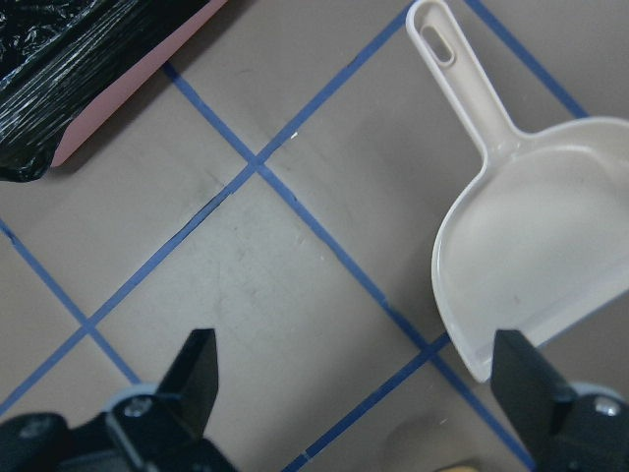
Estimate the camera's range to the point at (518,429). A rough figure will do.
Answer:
121 mm
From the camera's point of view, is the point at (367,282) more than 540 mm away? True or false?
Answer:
false
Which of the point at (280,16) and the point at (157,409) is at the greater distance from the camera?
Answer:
the point at (280,16)
